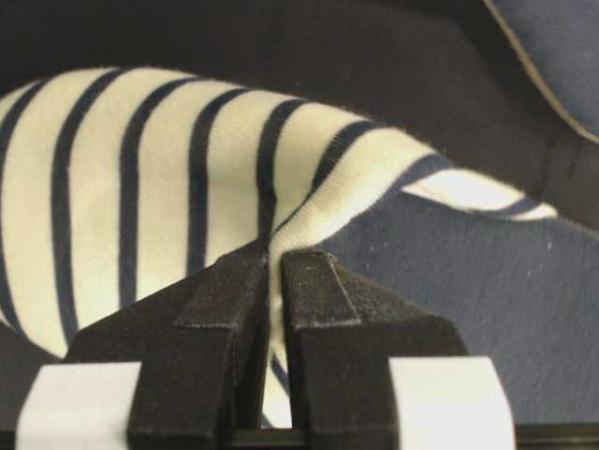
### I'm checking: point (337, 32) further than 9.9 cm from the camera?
Yes

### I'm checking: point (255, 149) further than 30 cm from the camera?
No

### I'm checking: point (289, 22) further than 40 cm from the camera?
No

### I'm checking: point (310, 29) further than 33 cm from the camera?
No

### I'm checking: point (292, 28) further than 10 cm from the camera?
Yes

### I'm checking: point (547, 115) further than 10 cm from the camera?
Yes

